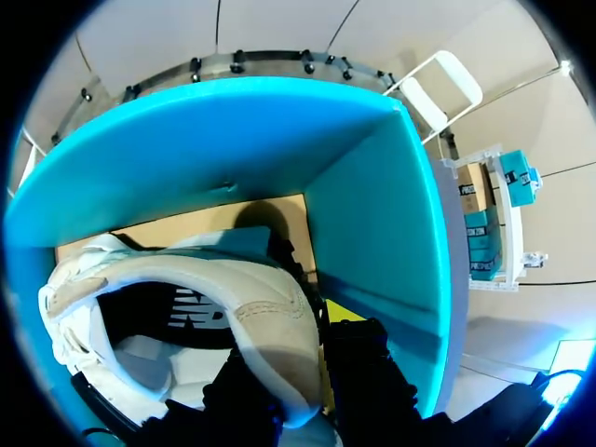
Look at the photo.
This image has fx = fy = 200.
Query: Tell me how far into the scene pixel (345, 117) sits, measured from the camera. Round it. Tell me briefly.
Result: 7 cm.
Query: Tell me how far into the scene pixel (434, 318) sits, measured from the camera. Round it. Tell me briefly.
Result: 6 cm.
Query: Tell me how far into the scene pixel (369, 241) sits, measured from the camera. Round it. Tell me briefly.
Result: 10 cm.
Query: Tell me how far into the scene pixel (207, 174) sits, measured from the camera. Round it. Tell me briefly.
Result: 9 cm.
Query: Tell me how far into the scene pixel (474, 291) sits, measured from the camera. Round it. Tell me briefly.
Result: 120 cm.
Query: Tell me how far into the scene pixel (408, 142) sits, measured from the camera. Round it. Tell me briefly.
Result: 6 cm.
Query: Pixel (412, 146) — depth? Round it. Answer in a sentence.
Result: Pixel (412, 146) sits about 6 cm away.
